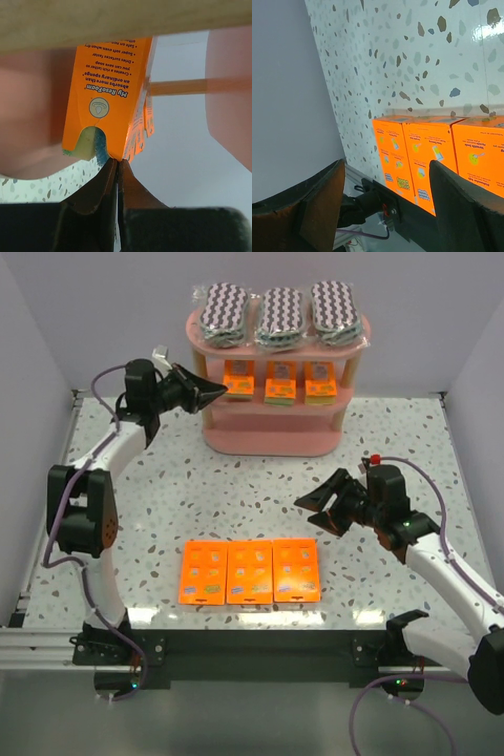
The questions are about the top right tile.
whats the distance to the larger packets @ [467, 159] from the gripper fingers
5.4 in
